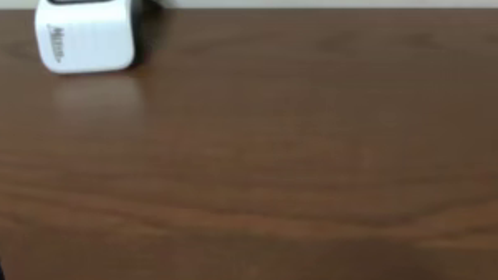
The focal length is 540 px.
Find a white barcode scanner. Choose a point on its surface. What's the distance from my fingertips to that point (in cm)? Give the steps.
Where the fingertips would meet: at (257, 277), depth ≈ 9.5 cm
White barcode scanner: at (88, 10), depth ≈ 48.4 cm
Forward = object depth − fingertip depth = 48.4 − 9.5 = 38.9 cm
Right of the fingertips ≈ -15.3 cm
Down from the fingertips ≈ -9.7 cm
Straight-line distance = √(forward² + right² + down²) = √(38.9² + (-15.3)² + (-9.7)²) = 42.9 cm
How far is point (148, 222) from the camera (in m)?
0.341
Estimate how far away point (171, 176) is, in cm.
38.0
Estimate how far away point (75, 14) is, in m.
0.482
